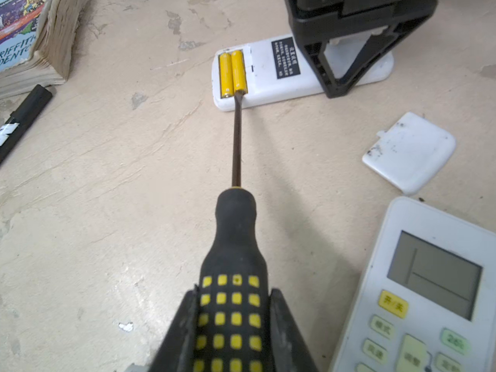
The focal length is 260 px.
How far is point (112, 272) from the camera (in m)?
0.177
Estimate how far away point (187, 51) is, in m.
0.251
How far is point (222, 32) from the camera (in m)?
0.252
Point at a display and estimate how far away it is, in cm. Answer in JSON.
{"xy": [426, 268], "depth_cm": 12.9}
